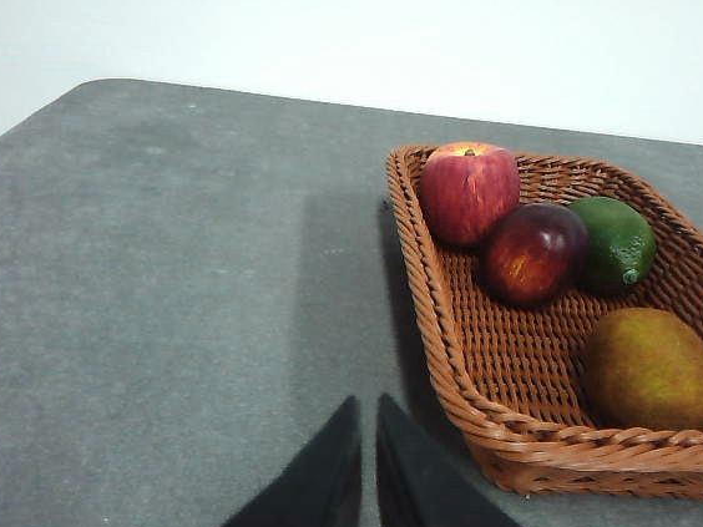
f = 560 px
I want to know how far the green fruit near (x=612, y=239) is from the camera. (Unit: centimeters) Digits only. 35.0
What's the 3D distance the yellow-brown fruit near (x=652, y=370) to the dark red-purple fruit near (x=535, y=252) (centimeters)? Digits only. 9.7
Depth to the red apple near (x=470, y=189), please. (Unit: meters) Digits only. 0.364
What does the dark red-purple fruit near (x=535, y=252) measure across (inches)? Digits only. 2.3
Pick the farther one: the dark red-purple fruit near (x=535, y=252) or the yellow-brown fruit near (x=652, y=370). dark red-purple fruit
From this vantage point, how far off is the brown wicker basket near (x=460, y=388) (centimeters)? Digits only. 21.2
